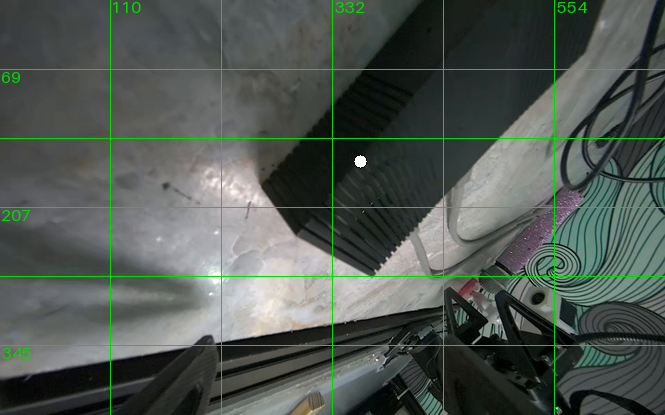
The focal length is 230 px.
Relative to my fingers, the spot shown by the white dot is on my right.
